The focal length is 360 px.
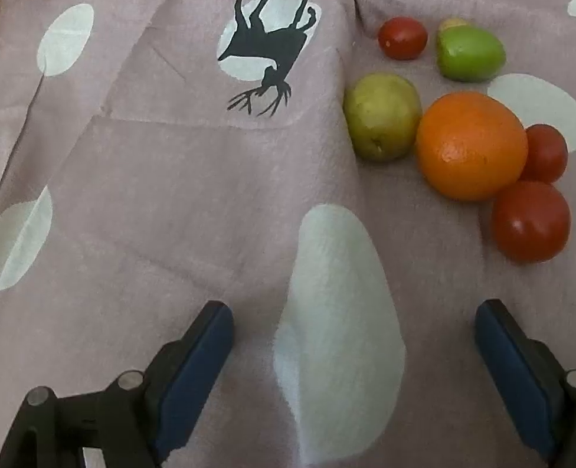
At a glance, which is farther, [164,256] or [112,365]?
[164,256]

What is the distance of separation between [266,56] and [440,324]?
0.556ft

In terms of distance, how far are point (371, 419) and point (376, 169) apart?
0.101 meters

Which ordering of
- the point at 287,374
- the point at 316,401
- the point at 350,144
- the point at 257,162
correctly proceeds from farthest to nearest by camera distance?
1. the point at 257,162
2. the point at 350,144
3. the point at 287,374
4. the point at 316,401

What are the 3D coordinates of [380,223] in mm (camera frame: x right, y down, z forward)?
(34, -4, 131)

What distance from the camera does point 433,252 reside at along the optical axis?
0.400ft

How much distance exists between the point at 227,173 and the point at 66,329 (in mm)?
98

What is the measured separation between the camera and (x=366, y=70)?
18.2 centimetres

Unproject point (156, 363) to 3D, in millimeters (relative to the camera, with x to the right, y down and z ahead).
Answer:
(-35, 33, 85)

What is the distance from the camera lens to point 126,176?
16.5cm

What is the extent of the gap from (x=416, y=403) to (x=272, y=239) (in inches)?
2.96

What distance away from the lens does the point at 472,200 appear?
121 mm

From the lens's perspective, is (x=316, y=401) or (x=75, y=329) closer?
(x=316, y=401)

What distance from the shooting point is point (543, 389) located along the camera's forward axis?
0.194 ft

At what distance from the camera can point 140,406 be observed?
0.072 meters

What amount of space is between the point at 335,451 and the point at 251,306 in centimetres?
6.3

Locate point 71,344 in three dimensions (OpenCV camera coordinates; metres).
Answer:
(-0.088, 0.044, 0.121)

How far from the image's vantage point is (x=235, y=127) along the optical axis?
6.84 inches

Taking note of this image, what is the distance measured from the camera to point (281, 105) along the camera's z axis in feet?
0.564

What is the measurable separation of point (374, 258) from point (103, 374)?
10.5 cm

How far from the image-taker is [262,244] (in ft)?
0.443

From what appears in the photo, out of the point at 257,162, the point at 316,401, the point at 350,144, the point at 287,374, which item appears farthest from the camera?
the point at 257,162

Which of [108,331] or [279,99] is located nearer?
[108,331]
